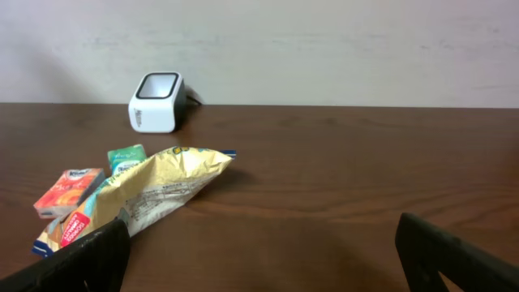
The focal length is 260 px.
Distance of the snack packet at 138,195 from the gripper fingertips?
22.5 cm

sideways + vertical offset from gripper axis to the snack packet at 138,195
left by 12.8 cm / down by 9.4 cm

